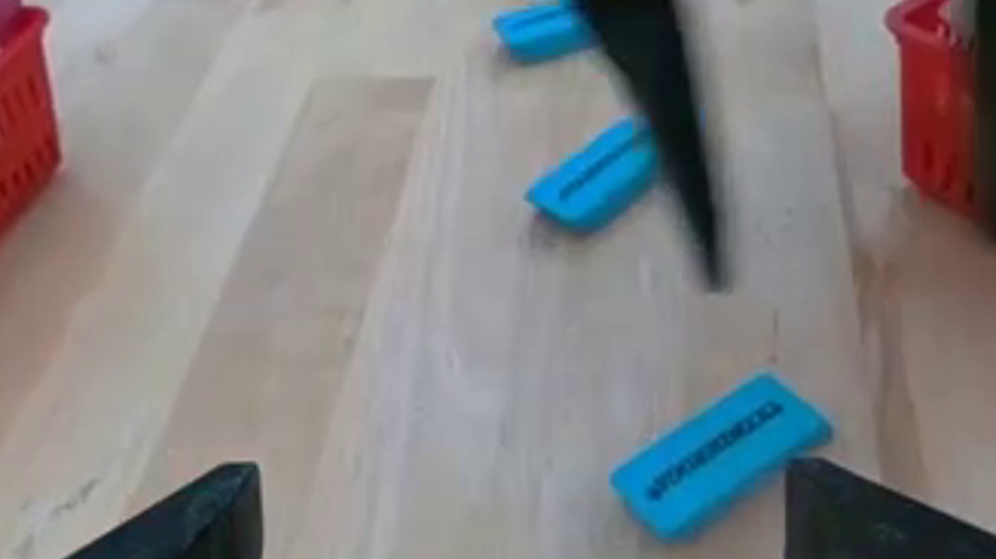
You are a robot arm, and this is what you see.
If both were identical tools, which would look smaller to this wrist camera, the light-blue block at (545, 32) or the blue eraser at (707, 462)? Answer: The light-blue block
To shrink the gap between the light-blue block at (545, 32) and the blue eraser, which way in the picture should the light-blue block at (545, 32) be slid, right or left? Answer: Right
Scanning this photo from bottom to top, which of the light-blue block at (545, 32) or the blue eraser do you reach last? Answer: The light-blue block
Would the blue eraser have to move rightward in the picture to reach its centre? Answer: No
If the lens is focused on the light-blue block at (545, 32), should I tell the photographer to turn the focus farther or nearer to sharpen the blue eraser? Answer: Nearer
